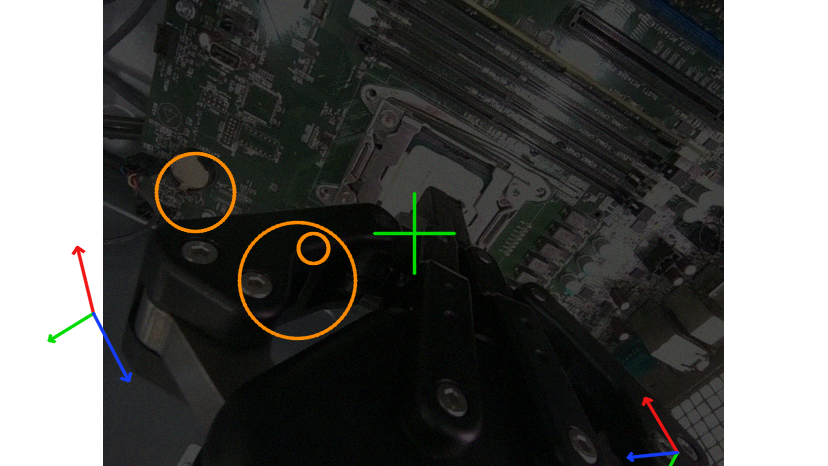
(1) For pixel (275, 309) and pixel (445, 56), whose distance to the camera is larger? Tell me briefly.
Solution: Pixel (445, 56).
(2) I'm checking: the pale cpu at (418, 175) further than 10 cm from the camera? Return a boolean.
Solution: True
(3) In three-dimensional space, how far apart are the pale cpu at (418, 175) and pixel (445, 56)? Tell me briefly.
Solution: Close to 5.4 cm.
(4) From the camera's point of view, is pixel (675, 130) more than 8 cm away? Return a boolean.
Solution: True
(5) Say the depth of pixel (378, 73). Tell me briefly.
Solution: The depth is 17.4 cm.
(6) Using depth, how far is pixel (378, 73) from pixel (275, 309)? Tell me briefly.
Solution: 13.6 cm
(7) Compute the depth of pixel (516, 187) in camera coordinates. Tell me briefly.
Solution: Maybe 18.6 cm.
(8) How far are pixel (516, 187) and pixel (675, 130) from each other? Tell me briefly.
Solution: Around 7.5 cm, point to point.
